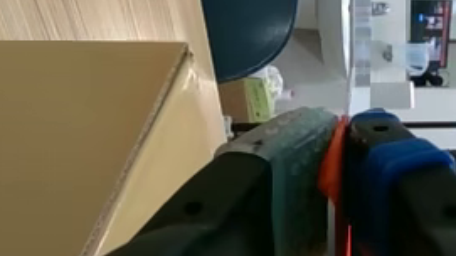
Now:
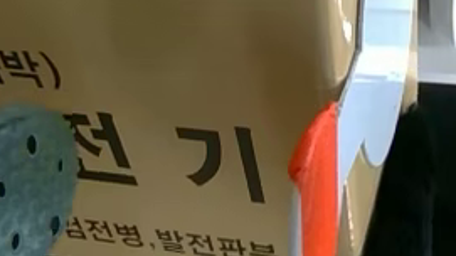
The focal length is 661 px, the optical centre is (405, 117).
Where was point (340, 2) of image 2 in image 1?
out of view
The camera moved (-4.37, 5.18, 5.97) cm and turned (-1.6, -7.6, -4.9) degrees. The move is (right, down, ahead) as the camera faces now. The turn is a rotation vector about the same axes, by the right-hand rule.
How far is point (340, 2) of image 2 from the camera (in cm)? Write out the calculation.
Match in image 1: out of view, so can't triangulate
Depth ≈ 11.0 cm
